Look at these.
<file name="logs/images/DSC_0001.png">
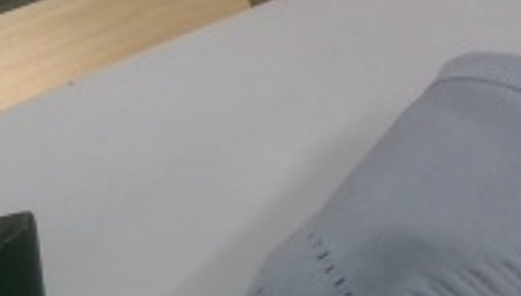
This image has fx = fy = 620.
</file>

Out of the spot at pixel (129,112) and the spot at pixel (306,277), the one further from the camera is the spot at pixel (129,112).
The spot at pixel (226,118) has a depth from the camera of 10.0 inches.
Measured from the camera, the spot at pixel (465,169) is 6.2 inches away.
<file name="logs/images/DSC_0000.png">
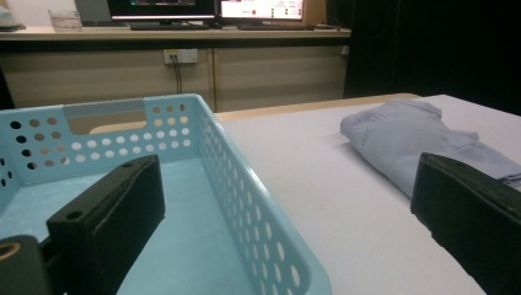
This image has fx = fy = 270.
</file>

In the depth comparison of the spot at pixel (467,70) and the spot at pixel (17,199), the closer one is the spot at pixel (17,199).
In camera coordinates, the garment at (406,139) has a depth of 12.5 inches.
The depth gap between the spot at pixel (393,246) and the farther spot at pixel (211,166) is 2.0 inches.
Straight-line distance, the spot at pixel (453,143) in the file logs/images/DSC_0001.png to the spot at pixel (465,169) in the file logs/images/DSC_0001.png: 0.4 inches.
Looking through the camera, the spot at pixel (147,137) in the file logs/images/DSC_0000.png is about 12.9 inches away.
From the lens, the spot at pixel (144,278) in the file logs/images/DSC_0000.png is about 7.6 inches away.
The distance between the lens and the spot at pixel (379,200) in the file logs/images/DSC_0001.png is 6.0 inches.
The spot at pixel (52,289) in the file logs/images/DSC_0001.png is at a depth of 7.4 inches.
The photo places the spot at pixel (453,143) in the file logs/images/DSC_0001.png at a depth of 6.5 inches.
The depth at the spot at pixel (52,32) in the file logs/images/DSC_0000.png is 42.7 inches.
